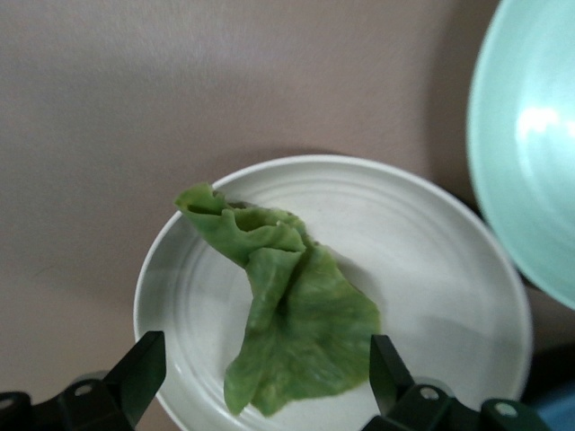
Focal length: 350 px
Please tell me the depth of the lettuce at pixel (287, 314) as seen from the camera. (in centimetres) roughly 18.0 centimetres
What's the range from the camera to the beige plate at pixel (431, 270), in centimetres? roughly 17.1 centimetres
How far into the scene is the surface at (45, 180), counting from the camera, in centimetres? roughly 19.8 centimetres
